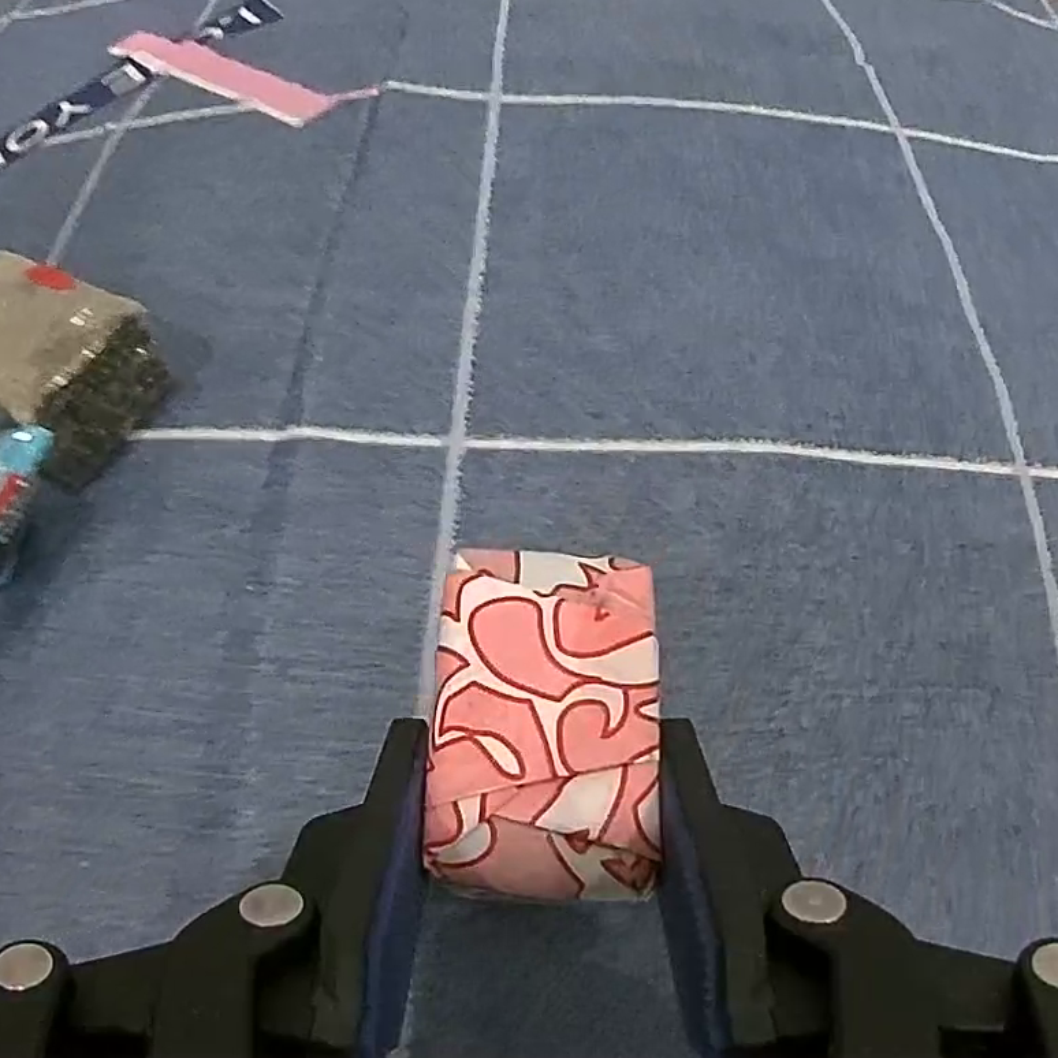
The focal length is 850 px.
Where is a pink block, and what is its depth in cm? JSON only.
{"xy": [540, 782], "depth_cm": 10.3}
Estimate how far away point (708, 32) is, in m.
0.249
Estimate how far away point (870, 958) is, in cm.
6.8
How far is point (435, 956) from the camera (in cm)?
12.3
